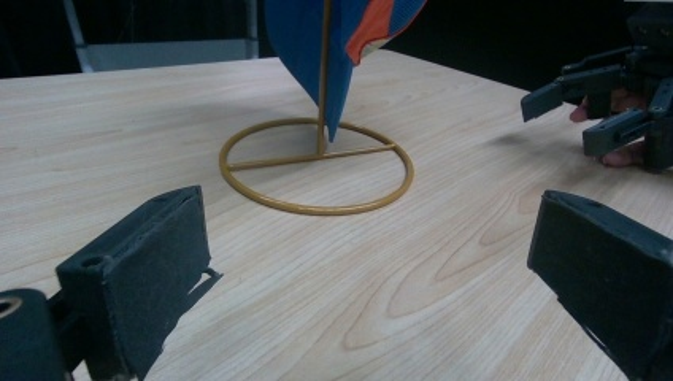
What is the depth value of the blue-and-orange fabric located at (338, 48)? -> Measured from the camera, the blue-and-orange fabric located at (338, 48) is 0.231 meters away.
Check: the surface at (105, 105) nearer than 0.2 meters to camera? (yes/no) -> No.
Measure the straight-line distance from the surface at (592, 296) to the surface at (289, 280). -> As the crow flies, the surface at (592, 296) to the surface at (289, 280) is 0.134 meters.
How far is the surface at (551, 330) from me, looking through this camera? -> The range from the camera to the surface at (551, 330) is 0.167 meters.
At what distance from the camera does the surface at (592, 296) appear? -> Measured from the camera, the surface at (592, 296) is 0.074 meters away.
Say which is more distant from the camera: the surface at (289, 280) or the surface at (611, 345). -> Measured from the camera, the farther of the surface at (289, 280) and the surface at (611, 345) is the surface at (289, 280).
